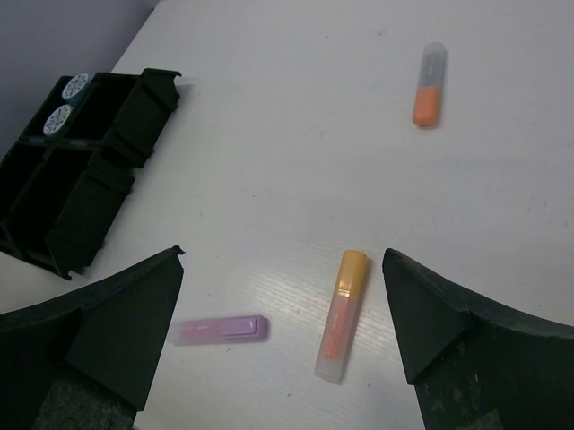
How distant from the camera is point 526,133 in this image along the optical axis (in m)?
0.335

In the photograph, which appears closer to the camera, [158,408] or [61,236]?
[158,408]

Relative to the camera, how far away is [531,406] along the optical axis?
60mm

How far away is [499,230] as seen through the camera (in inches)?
12.08

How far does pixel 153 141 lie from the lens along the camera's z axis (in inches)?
22.05

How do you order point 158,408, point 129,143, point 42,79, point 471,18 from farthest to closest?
point 42,79
point 129,143
point 471,18
point 158,408

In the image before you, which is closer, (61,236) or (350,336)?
(350,336)

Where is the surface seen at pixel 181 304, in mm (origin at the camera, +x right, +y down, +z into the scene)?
(-132, 107, 408)

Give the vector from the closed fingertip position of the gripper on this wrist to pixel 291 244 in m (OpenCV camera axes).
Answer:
(0.002, 0.015, 0.236)

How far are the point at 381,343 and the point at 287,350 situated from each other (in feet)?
0.294

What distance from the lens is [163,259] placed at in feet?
0.427

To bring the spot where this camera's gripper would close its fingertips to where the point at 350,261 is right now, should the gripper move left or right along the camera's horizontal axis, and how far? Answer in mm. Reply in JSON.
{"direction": "right", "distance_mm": 58}

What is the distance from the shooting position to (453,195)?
0.337 meters

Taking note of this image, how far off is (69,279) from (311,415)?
1.217ft

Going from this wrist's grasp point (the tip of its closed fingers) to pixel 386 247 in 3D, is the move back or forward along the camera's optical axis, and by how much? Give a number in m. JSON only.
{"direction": "forward", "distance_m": 0.192}

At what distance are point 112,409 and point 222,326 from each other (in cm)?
27.1

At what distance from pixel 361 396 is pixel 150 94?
0.500 m

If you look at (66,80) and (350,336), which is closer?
(350,336)

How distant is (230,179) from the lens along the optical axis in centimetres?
46.3

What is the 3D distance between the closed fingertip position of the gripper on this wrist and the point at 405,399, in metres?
0.208

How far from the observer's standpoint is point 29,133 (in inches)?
23.32

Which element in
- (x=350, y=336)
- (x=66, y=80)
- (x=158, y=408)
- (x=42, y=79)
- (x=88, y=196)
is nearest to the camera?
(x=350, y=336)

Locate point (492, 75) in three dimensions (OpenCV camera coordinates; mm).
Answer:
(214, -148, 377)

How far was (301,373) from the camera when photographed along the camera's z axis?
32.1cm

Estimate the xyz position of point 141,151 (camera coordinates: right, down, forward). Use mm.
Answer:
(-234, -93, 535)

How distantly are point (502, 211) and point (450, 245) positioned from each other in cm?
5.5

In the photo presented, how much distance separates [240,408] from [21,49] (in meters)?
0.737
